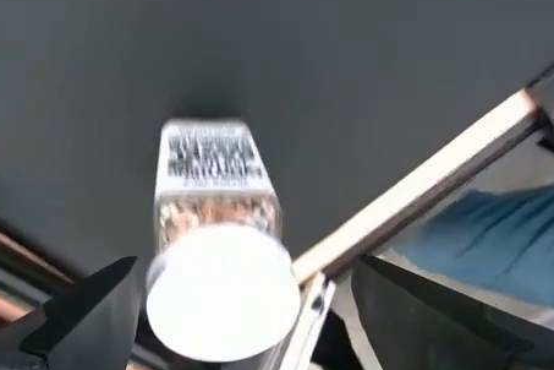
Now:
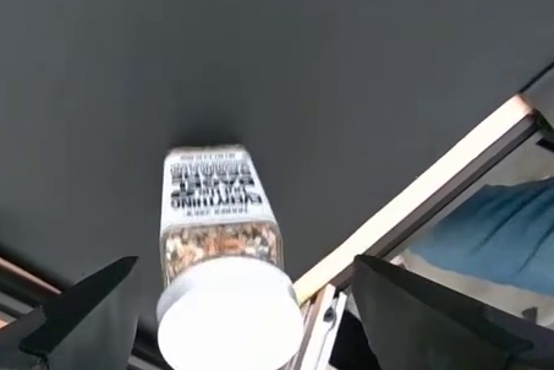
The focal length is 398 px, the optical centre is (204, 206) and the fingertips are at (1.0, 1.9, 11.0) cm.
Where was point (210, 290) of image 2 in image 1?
[205, 260]
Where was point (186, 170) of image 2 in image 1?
[184, 140]
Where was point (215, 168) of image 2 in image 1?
[215, 140]
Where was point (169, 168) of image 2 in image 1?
[166, 137]
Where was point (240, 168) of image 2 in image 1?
[240, 141]
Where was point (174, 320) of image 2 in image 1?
[165, 290]
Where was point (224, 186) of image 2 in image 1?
[223, 158]
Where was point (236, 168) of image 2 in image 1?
[236, 141]
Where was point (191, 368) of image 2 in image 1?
[179, 342]
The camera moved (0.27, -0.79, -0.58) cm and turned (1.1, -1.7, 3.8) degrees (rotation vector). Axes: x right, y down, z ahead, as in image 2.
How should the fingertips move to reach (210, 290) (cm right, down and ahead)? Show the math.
Same point in image 1: (205, 260)
Lens distortion: small
With the camera's turn undone = (205, 260) rotated by (-1.1, 1.7, -3.8) degrees = (221, 267)
Shift in y = 267 − 290 = -23 px
Pixels from centre = 267 − 206 = 61 px
Depth = (focal length × move down − pixels from centre × move ahead) / shift = (398 × (-0.79) − 61 × (-0.58)) / (-23) = (-314.42 − (-35.38)) / (-23) = -279.04 / (-23) = 12.1 cm
Right of the camera = (x − centre x) × depth / focal length = (210 − 204) × 12.1 / 398 = 0.2 cm
Down from the camera = (y − centre y) × depth / focal length = (290 − 206) × 12.1 / 398 = 2.6 cm
From the fingertips = (right, down, depth) − fingertips = (0.2, 2.6, 12.1) − (1.0, 1.9, 11.0) = (-0.8, 0.7, 1.1) cm
Would the fingertips close on that exact spot? maybe
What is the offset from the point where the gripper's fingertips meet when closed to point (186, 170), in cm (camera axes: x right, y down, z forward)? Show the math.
Same point in image 1: (184, 140)
Lens distortion: small
With the camera's turn undone = (184, 140) rotated by (-1.1, 1.7, -3.8) degrees = (192, 149)
Shift in y = 149 − 170 = -21 px
Pixels from centre = 149 − 206 = -57 px
Depth = (focal length × move down − pixels from centre × move ahead) / shift = (398 × (-0.79) − (-57) × (-0.58)) / (-21) = (-314.42 − 33.06) / (-21) = -347.48 / (-21) = 16.5 cm
Right of the camera = (x − centre x) × depth / focal length = (186 − 204) × 16.5 / 398 = -0.7 cm
Down from the camera = (y − centre y) × depth / focal length = (170 − 206) × 16.5 / 398 = -1.5 cm
From the fingertips = (right, down, depth) − fingertips = (-0.7, -1.5, 16.5) − (1.0, 1.9, 11.0) = (-1.7, -3.4, 5.5) cm
Would the fingertips close on that exact spot? no
